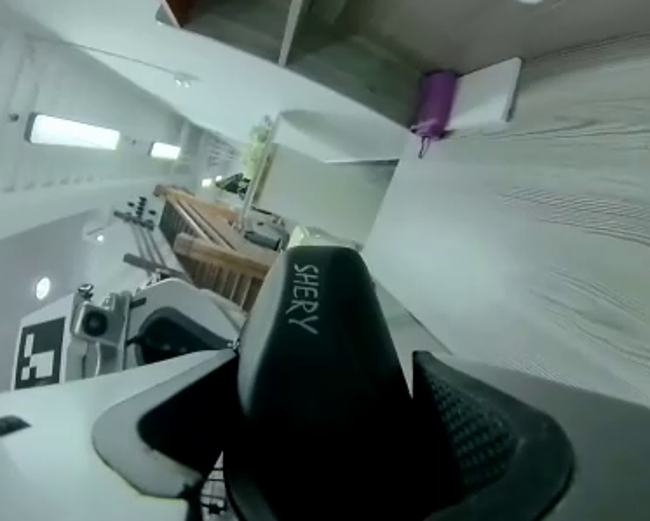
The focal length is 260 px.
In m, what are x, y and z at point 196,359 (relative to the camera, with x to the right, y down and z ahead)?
(-0.051, 0.040, 0.097)

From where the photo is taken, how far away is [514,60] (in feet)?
0.972

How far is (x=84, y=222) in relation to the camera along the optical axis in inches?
129.00

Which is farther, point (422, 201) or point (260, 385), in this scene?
point (422, 201)

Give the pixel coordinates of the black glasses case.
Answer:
(312, 338)

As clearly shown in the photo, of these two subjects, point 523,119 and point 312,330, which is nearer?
point 312,330

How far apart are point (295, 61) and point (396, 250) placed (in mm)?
421

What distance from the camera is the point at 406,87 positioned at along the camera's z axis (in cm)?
47.0

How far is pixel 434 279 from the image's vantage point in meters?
0.408

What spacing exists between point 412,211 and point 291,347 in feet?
1.554

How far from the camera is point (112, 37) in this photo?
70.9 centimetres

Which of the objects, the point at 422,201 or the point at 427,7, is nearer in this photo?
the point at 427,7

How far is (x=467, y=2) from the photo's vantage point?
23.3cm

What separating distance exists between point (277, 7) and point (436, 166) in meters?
0.427

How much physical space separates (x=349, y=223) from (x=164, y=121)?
3.897 metres

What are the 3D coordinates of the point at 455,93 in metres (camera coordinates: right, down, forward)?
(0.263, -0.325, 0.426)

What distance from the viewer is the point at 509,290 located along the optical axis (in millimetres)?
280

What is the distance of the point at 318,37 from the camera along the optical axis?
39.7 cm
